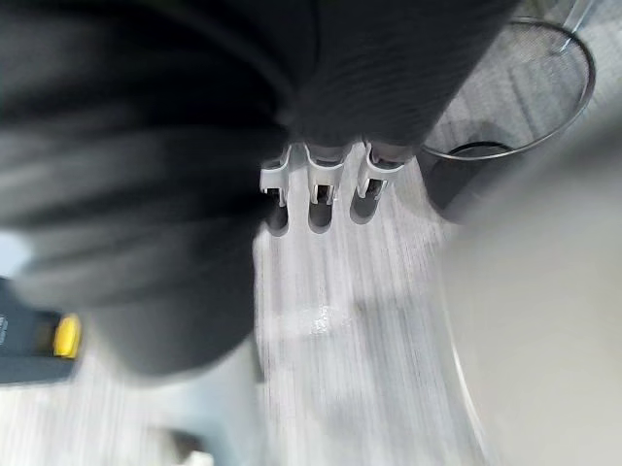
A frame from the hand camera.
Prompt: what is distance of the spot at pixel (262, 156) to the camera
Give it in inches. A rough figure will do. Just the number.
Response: 2

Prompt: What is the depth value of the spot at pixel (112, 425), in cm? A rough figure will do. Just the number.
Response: 78

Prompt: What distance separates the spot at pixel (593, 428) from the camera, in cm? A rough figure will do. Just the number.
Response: 16

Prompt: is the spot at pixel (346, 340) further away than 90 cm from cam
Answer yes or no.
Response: no

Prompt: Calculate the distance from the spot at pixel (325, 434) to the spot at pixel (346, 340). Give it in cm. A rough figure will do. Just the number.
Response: 19

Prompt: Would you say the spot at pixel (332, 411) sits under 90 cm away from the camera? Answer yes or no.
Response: yes

